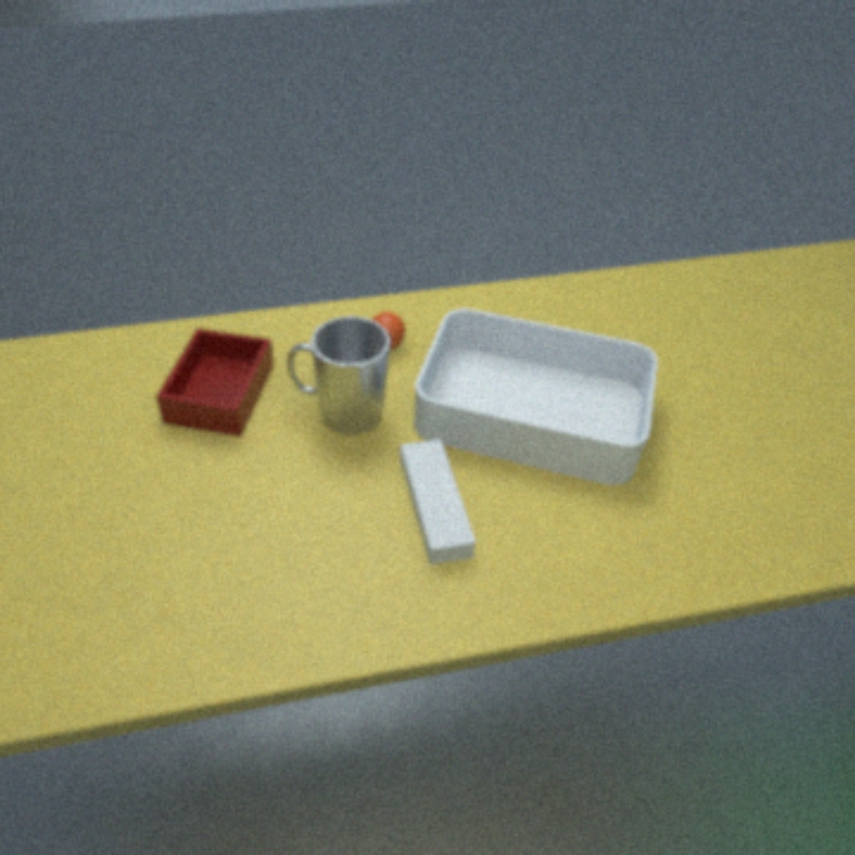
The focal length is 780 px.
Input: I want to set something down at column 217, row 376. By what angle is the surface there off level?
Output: 0 degrees
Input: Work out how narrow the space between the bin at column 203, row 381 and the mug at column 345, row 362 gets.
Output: 0.05 meters
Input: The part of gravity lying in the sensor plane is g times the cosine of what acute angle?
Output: 45 degrees
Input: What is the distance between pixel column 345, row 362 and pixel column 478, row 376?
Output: 0.20 meters
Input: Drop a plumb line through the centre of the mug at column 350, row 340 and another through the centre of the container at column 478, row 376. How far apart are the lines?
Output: 0.24 meters
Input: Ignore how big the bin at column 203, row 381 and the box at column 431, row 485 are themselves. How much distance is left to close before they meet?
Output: 0.21 meters
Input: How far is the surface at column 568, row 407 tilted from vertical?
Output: 90 degrees
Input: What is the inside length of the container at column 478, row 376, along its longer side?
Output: 0.28 meters
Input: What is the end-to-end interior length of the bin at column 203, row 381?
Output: 0.13 meters
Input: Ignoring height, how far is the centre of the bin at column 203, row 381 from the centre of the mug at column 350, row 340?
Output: 0.19 meters
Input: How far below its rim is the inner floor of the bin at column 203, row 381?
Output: 0.04 meters
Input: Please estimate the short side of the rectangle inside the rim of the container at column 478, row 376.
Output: 0.19 meters
